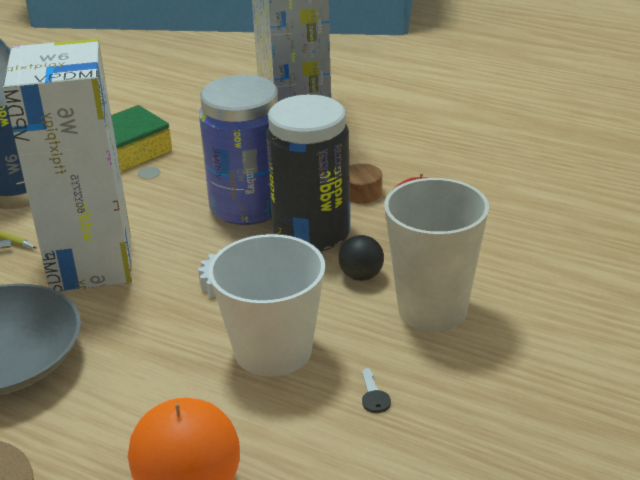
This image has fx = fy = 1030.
What's the actual width across the ball?
Options: 3.8 centimeters | 2.4 centimeters
3.8 centimeters
What's the actual width across the cup seen at column 269, row 323?
Options: 5.0 centimeters | 7.8 centimeters | 12.3 centimeters | 3.2 centimeters
7.8 centimeters
What's the actual width across the jar seen at column 237, row 147?
Options: 6.0 centimeters | 2.1 centimeters | 4.3 centimeters | 3.0 centimeters
6.0 centimeters
